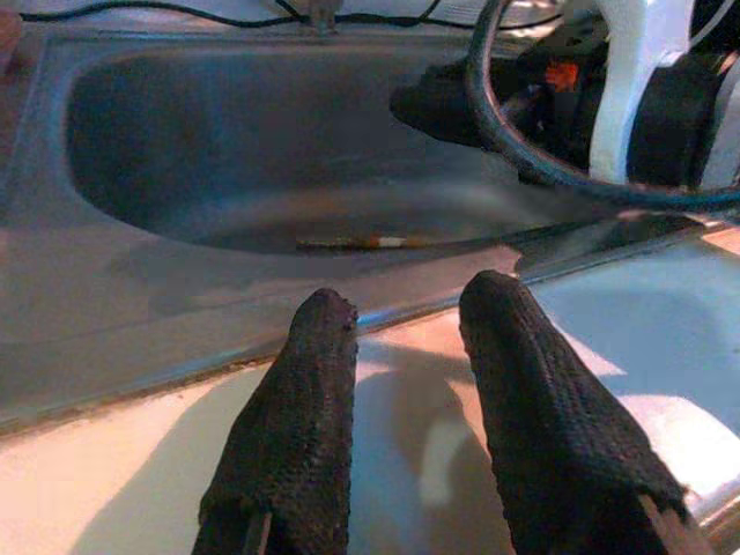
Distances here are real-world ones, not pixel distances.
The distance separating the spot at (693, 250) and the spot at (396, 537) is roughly 0.156m.
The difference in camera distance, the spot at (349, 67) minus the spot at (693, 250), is 0.288m.
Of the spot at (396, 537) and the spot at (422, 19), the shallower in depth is the spot at (396, 537).
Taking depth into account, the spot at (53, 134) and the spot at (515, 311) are 0.245m apart.
